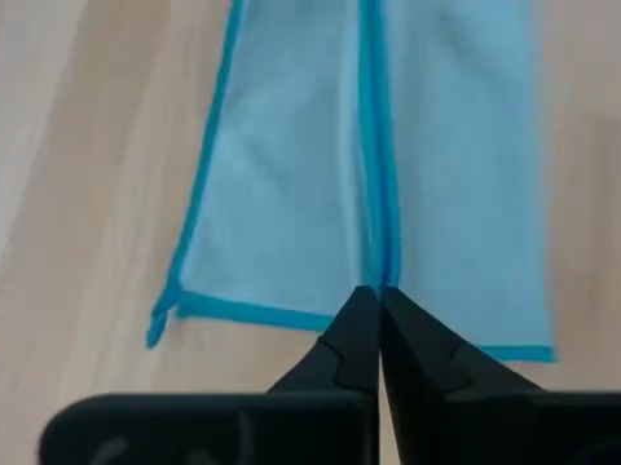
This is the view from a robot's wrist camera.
Work out how far the spot at pixel <74, 297> is from the spot at pixel <498, 154>. Report lengths in inches. Answer in a sentence.
The vector from the spot at pixel <74, 297> to the spot at pixel <498, 154> has a length of 9.4 inches.
Estimate how far the spot at pixel <211, 124> lies from the spot at pixel <559, 127> in the physical scene. Report lengths in inches. Answer in a sentence.
Measured in 3D, the distance from the spot at pixel <559, 127> to the spot at pixel <211, 124> is 7.6 inches.
What depth does the camera see the spot at pixel <211, 124> at in inches? Answer in a sentence.
Measured from the camera, the spot at pixel <211, 124> is 9.3 inches away.
What is the distance between the spot at pixel <584, 213> and the spot at pixel <43, 53>, measured point to point in inches? Answer in a sentence.
distance from the spot at pixel <584, 213> to the spot at pixel <43, 53> is roughly 12.5 inches
Give the depth of the spot at pixel <449, 159> relative to the camera. Report lengths in inches. Answer in a sentence.
The spot at pixel <449, 159> has a depth from the camera of 8.8 inches.
Tell me which of the spot at pixel <43, 53> and the spot at pixel <584, 213> is more distant from the lens. Answer in a sentence.
Ranking the spot at pixel <43, 53> and the spot at pixel <584, 213> by depth, the farther comes out as the spot at pixel <43, 53>.
Looking at this photo, what's the depth of the spot at pixel <74, 297> in inches? Answer in a sentence.
The image puts the spot at pixel <74, 297> at a depth of 8.8 inches.
